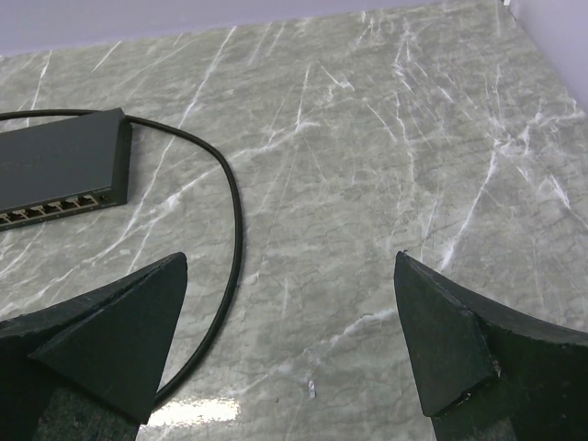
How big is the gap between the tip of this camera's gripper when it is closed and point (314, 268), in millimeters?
112

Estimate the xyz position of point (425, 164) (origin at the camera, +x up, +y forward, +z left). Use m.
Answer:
(0.045, 0.302, -0.105)

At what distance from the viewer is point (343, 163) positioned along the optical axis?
0.311 m

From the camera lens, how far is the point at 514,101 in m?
0.334

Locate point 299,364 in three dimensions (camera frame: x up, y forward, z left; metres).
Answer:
(-0.090, 0.224, 0.001)

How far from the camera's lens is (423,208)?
278mm

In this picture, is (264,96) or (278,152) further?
(264,96)

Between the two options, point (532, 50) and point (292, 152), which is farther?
point (532, 50)

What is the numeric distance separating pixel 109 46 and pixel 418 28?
0.381m

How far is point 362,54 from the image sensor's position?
39.5cm

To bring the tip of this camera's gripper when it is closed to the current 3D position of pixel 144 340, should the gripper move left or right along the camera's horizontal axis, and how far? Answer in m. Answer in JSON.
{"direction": "left", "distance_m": 0.043}

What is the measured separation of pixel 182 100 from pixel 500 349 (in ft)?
1.250

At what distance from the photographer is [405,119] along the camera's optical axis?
0.334 m

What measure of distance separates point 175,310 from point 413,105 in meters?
0.296

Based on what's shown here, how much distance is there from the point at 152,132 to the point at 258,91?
11.5 centimetres

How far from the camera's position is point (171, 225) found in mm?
291

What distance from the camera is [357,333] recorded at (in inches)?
9.08

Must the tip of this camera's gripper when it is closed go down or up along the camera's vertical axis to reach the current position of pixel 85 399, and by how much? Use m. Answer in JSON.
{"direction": "down", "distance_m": 0.023}

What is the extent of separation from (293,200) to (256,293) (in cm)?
8.2

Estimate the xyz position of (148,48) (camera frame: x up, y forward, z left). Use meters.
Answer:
(0.211, 0.444, 0.189)

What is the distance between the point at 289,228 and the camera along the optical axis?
280mm

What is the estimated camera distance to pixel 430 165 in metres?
0.301

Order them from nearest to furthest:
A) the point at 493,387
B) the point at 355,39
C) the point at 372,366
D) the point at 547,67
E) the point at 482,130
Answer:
1. the point at 493,387
2. the point at 372,366
3. the point at 482,130
4. the point at 547,67
5. the point at 355,39

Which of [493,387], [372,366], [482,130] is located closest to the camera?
[493,387]

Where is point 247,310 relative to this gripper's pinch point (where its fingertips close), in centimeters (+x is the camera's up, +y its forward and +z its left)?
(-4.4, 9.7, 3.1)

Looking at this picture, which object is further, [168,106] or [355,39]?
[355,39]
